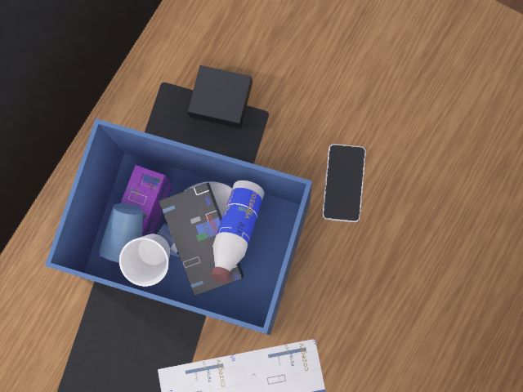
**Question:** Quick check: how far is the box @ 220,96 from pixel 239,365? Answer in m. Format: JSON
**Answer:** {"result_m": 0.51}

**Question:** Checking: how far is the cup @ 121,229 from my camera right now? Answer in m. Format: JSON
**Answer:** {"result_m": 1.40}

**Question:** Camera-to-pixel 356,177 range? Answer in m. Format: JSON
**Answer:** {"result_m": 1.58}

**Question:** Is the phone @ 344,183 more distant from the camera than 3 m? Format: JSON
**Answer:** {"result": false}

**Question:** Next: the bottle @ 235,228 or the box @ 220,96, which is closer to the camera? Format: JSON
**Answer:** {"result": "bottle"}

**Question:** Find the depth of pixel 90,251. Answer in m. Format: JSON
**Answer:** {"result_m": 1.58}

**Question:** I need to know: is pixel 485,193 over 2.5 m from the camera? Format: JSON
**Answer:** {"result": false}

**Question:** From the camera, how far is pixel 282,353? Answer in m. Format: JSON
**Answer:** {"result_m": 1.54}

